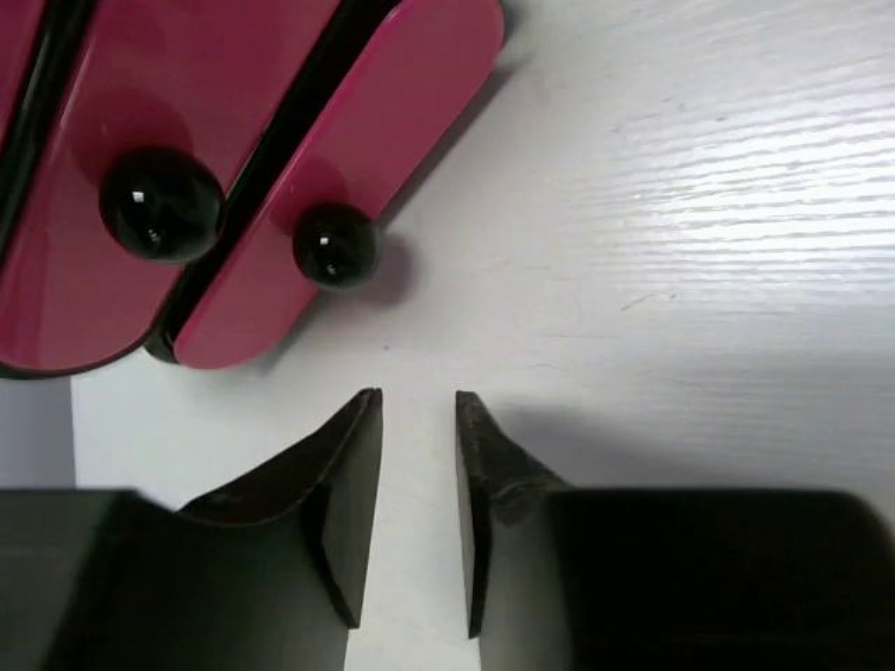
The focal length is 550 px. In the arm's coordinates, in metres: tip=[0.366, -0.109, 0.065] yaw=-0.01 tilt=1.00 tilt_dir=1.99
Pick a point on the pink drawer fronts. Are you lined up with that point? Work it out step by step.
Pink drawer fronts: at (351, 126)
Where the gripper would land if it went straight down: (506, 387)
Error right in the image ~ -0.024 m
Error up in the image ~ 0.080 m
Image right, in the arm's axes = (cos(yaw), sin(yaw)) = (cos(-0.01), sin(-0.01)) = (1.000, -0.010)
Image up, in the arm's axes = (-sin(yaw), cos(yaw)) = (0.010, 1.000)
Move = error right * image right + error up * image up = -0.024 * (1.000, -0.010) + 0.080 * (0.010, 1.000) = (-0.023, 0.080) m
Target = tip + move = (0.366, -0.109) + (-0.023, 0.080) = (0.343, -0.029) m
Length of the move = sqrt((-0.023)**2 + 0.080**2) = 0.083 m
Lined up (within 0.02 m)? 0.083 >= 0.02, so no
